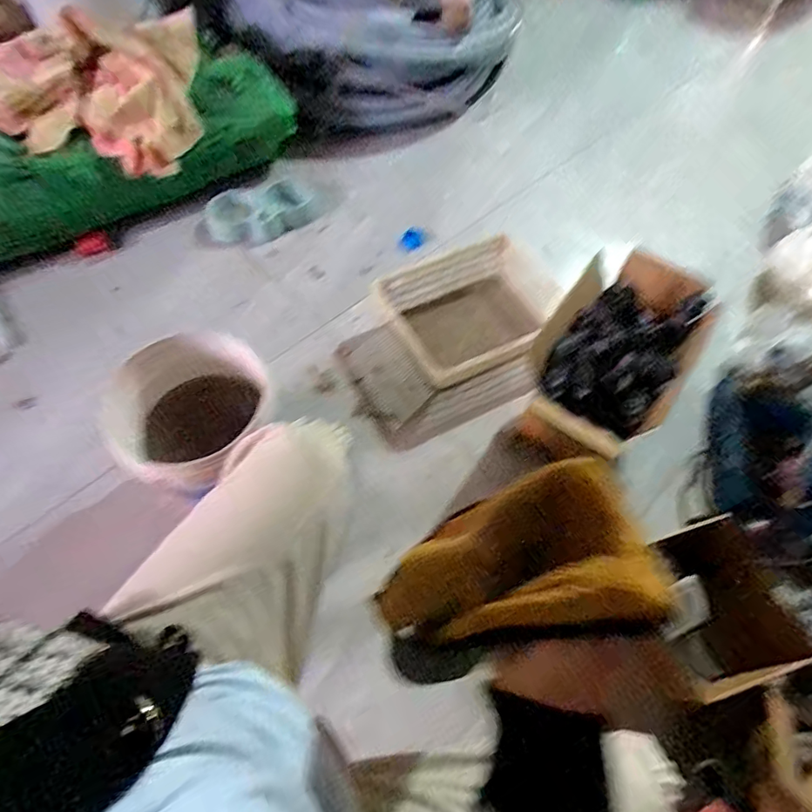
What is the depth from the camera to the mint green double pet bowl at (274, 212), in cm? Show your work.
Edge pixels: (197, 228), (333, 196)
Physical span across the line of sight ≈ 38.4 cm
Apparent span = √((333 − 197)² + (228 − 196)²) = 140 px
Focal length ≈ 500 px
Distance from the camera = focal length × physical span ÷ apparent span = 500 × 38.4 ÷ 140 = 137.1 cm
